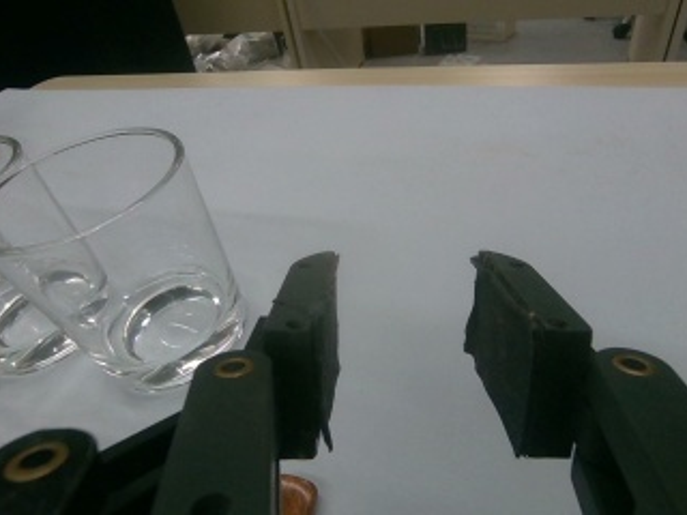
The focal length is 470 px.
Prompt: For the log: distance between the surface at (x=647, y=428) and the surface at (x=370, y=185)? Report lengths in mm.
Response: It comes to 234 mm.

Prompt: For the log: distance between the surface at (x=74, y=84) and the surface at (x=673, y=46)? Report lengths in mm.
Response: It comes to 1529 mm.

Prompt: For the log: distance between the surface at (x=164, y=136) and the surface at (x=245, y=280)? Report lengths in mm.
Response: It comes to 85 mm.

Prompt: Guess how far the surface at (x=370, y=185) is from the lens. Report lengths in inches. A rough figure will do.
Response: About 11 in from the camera.

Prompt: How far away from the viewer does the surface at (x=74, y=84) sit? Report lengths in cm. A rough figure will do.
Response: About 60 cm from the camera.

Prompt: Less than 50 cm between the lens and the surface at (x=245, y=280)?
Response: yes

